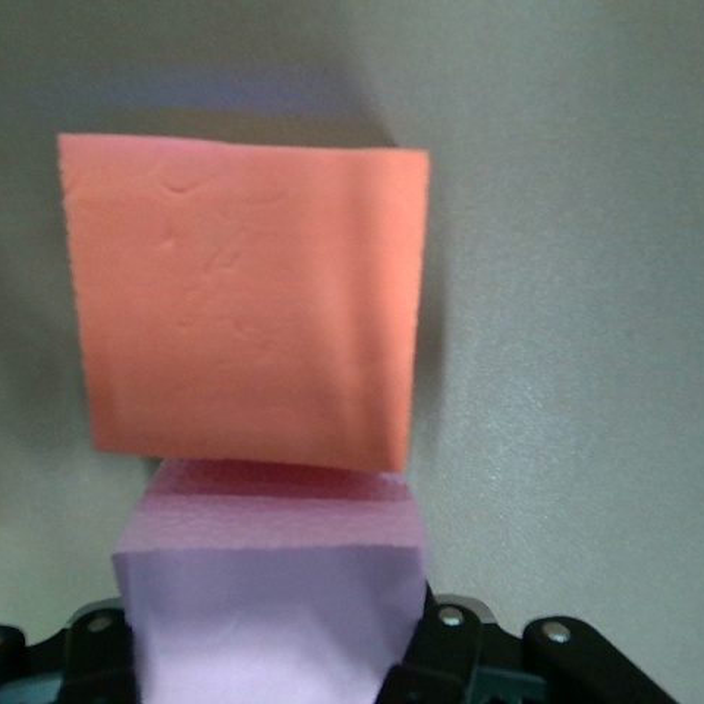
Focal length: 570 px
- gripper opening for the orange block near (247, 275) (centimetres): 6
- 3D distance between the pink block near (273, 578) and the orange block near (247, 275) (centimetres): 6
